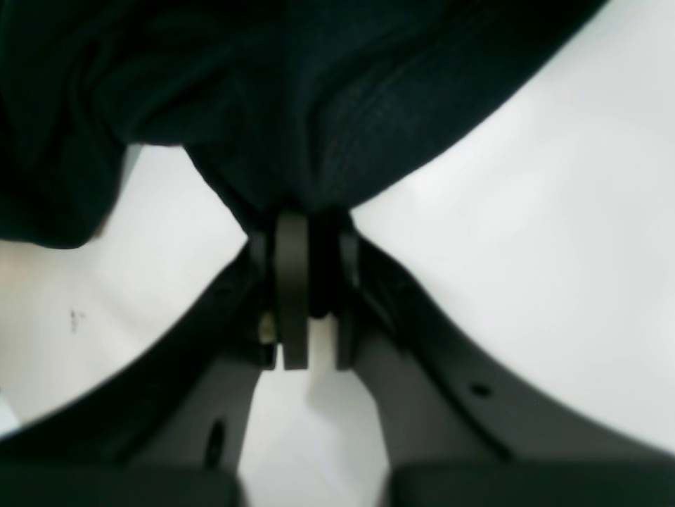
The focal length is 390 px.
**Question:** quick q: pixel column 91, row 428 farther from cam than pixel column 82, row 290? Return JSON.
**Answer:** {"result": false}

**Question:** depth from camera for pixel column 40, row 368
I need it in cm. Return JSON.
**Answer:** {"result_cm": 24}

**Question:** What depth does the camera see pixel column 112, row 356 at? I need it in cm. Return JSON.
**Answer:** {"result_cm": 21}

**Question:** Tell me which of pixel column 41, row 354 and pixel column 493, row 409 is more distant from the lens. Return JSON.
**Answer:** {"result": "pixel column 41, row 354"}

**Question:** Say how far pixel column 82, row 290 is from pixel column 41, row 354. I need it in cm. Return JSON.
**Answer:** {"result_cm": 6}

